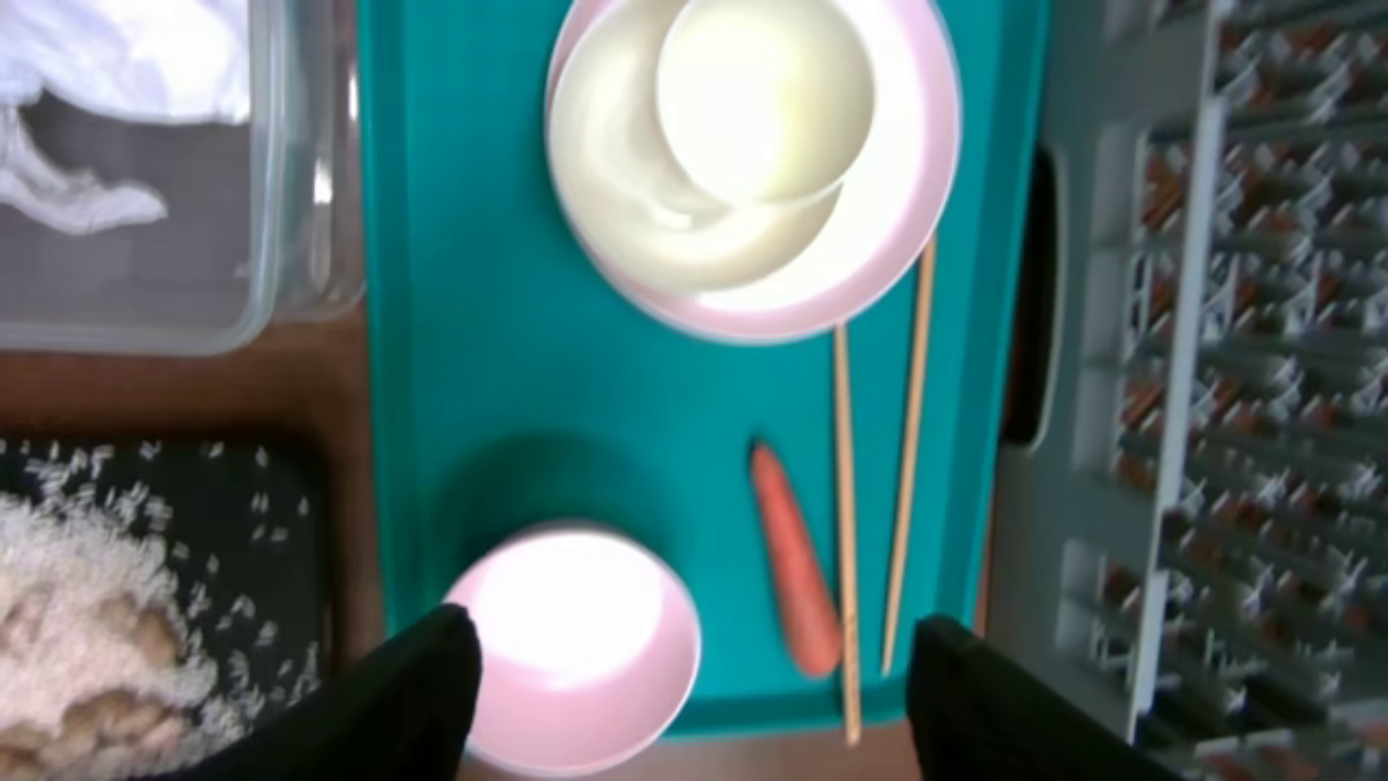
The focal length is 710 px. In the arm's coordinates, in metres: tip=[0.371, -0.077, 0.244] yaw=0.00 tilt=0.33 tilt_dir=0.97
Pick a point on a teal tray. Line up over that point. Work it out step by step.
Teal tray: pixel (567, 413)
Spot straight below the gripper: (594, 370)
Offset right in the picture: about -0.014 m
Offset up in the picture: about -0.021 m
Picture right, in the arm's axes = (cos(yaw), sin(yaw)) = (cos(0.00), sin(0.00)) = (1.000, 0.000)
Picture up, in the arm's axes = (-sin(yaw), cos(yaw)) = (0.000, 1.000)
Move = offset right * picture right + offset up * picture up = -0.014 * (1.000, 0.000) + (-0.021) * (0.000, 1.000) = (-0.014, -0.021) m
Target = tip + move = (0.371, -0.077) + (-0.014, -0.021) = (0.357, -0.098) m
Distance to move = sqrt((-0.014)^2 + (-0.021)^2) = 0.025 m
Already lined up (within 0.02 m)? 0.025 >= 0.02, so no
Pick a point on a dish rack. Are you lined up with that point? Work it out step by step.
Dish rack: pixel (1241, 224)
Spot straight below the gripper: (594, 370)
Offset right in the picture: about 0.335 m
Offset up in the picture: about 0.073 m
Picture right, in the arm's axes = (cos(yaw), sin(yaw)) = (cos(0.00), sin(0.00)) = (1.000, 0.000)
Picture up, in the arm's axes = (-sin(yaw), cos(yaw)) = (0.000, 1.000)
Move = offset right * picture right + offset up * picture up = 0.335 * (1.000, 0.000) + 0.073 * (0.000, 1.000) = (0.335, 0.073) m
Target = tip + move = (0.371, -0.077) + (0.335, 0.073) = (0.706, -0.004) m
Distance to move = sqrt(0.335^2 + 0.073^2) = 0.343 m
Lined up (within 0.02 m)? 0.343 >= 0.02, so no
